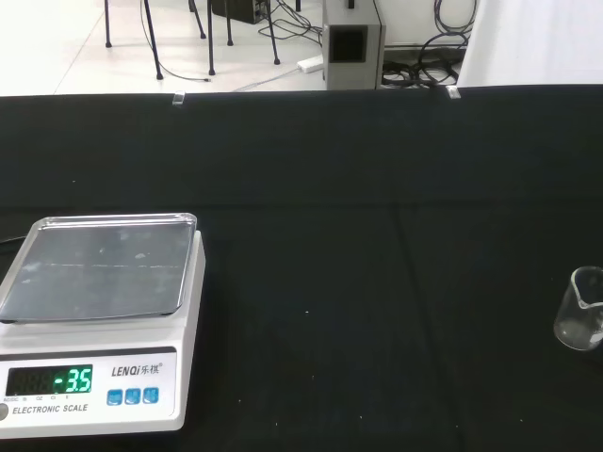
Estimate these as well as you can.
Along the camera's viewing axis, point (158, 373) is 53.3 cm out.
Along the camera's viewing axis, point (290, 68) is 290.4 cm out.
Along the camera's viewing axis, point (248, 363) is 60.6 cm out.
Along the camera's viewing axis, point (431, 136) is 95.0 cm out.
Along the camera's viewing axis, point (249, 234) is 76.2 cm out.
